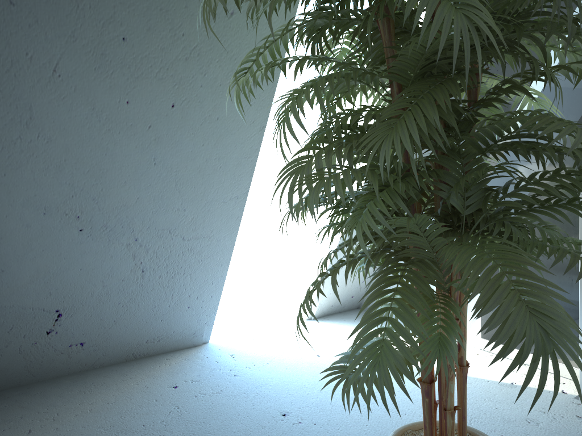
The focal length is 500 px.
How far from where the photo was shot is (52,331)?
231 cm

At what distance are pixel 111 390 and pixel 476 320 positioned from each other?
1844mm

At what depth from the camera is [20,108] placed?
5.24 ft

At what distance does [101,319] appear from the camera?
2.40m

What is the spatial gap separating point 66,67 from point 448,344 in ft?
4.50

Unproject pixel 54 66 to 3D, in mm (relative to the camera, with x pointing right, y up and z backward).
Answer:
(-733, 469, -1561)

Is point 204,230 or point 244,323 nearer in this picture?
point 204,230

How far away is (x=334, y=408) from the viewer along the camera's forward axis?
2.06 meters

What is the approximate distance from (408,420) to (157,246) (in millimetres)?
1274

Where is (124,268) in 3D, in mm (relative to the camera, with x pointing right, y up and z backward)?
(-745, -225, -2252)

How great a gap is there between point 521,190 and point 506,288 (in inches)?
11.6

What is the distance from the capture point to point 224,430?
1.93m

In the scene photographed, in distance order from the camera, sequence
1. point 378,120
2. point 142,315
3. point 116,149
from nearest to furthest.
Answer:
1. point 378,120
2. point 116,149
3. point 142,315

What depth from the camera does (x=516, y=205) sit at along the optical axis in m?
1.00

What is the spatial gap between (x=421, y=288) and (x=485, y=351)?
1.77 meters

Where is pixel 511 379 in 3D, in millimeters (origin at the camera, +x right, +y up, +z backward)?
(981, -718, -2238)

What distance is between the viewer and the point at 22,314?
2163 millimetres

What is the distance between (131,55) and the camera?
1646mm

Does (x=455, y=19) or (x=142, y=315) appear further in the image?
(x=142, y=315)

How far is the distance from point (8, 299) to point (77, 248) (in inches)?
14.1

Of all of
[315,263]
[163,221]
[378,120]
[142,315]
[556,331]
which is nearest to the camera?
[556,331]

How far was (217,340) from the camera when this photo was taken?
2973 mm

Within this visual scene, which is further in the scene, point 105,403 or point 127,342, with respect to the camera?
point 127,342
